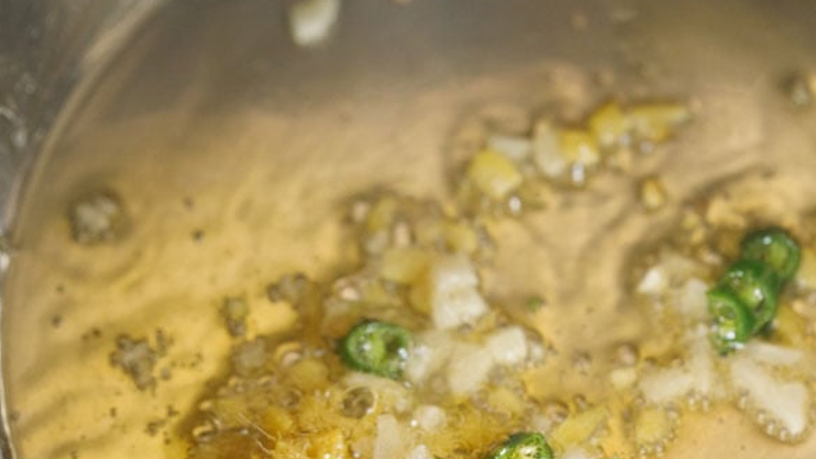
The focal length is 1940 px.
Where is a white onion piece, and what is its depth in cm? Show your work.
Position in the image: (773, 399)
Opposite edges: (731, 363), (808, 429)
Span in pixels = sqrt((808 - 731)^2 + (429 - 363)^2) = 101 px
Physical span: about 1.5 cm
Distance from the camera = focal length * physical span / span in pixels = 1940 * 1.5 / 101 = 28.8 cm
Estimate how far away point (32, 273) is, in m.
0.299
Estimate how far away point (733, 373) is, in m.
0.285
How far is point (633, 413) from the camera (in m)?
0.281
